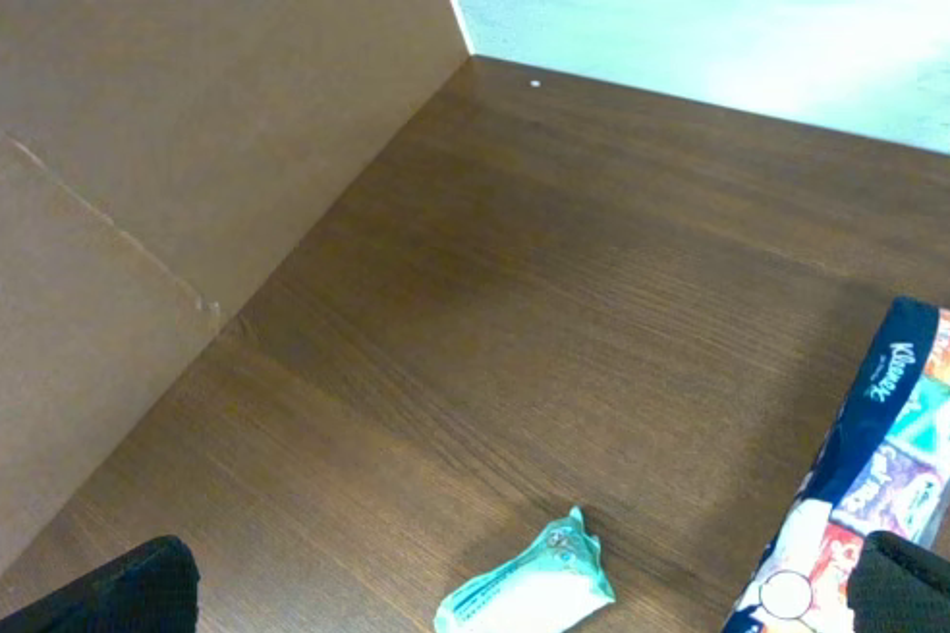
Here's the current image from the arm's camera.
Going by the hand-eye camera, the hand must shift toward the green packet down.
Only counting the approach direction, the green packet is forward of the fingertip plane by 19.6 centimeters.
Aligning the TCP with the green packet requires a shift to the left.
